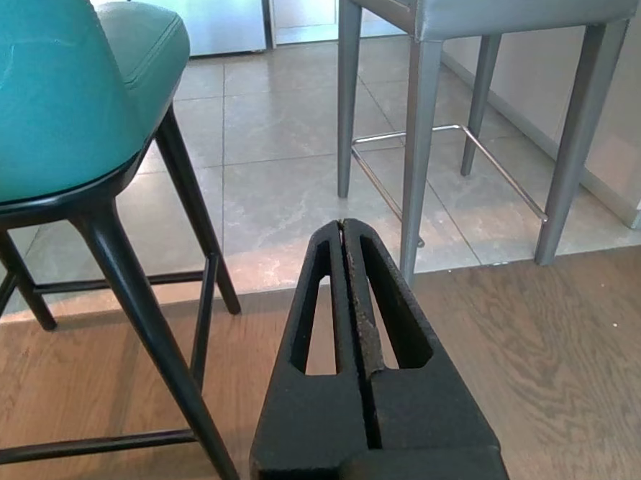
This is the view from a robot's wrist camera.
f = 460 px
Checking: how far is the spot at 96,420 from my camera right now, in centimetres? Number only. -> 80.5
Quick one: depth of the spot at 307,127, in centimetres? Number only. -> 169.7
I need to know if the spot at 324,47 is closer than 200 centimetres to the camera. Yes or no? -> No.
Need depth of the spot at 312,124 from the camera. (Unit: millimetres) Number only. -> 1717
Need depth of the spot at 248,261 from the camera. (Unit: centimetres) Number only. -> 113.4
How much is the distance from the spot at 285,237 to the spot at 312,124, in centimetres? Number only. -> 66.9
